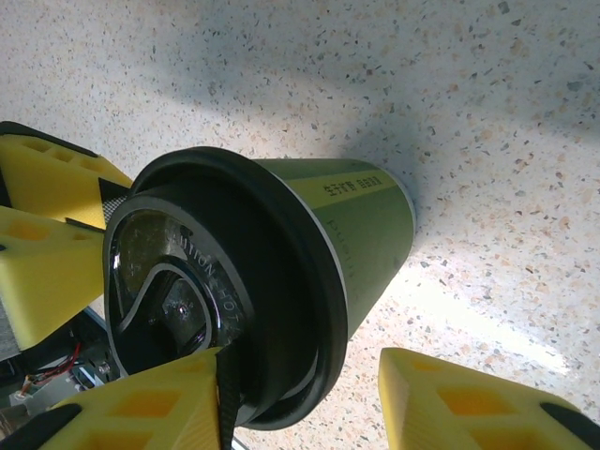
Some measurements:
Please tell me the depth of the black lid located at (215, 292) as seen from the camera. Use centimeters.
9.0 centimeters, roughly.
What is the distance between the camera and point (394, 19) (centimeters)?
16.4 centimeters from the camera.
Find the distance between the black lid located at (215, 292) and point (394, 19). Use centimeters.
Roughly 14.6 centimeters in a straight line.
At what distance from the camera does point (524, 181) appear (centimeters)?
Maybe 15.1 centimeters.
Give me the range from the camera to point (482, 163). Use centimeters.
Around 15.8 centimeters.
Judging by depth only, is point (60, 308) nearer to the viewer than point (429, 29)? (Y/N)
Y
